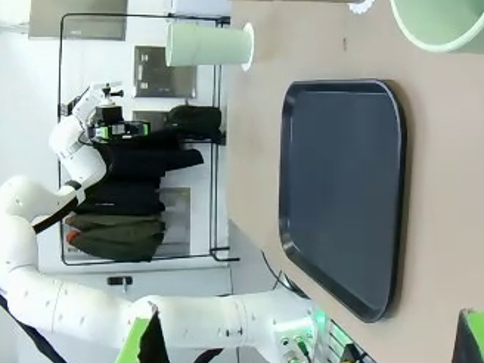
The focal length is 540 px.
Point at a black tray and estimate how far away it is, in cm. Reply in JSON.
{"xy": [341, 211], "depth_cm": 66.0}
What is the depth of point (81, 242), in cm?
392.0
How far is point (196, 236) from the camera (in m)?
4.40
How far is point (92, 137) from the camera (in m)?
1.19
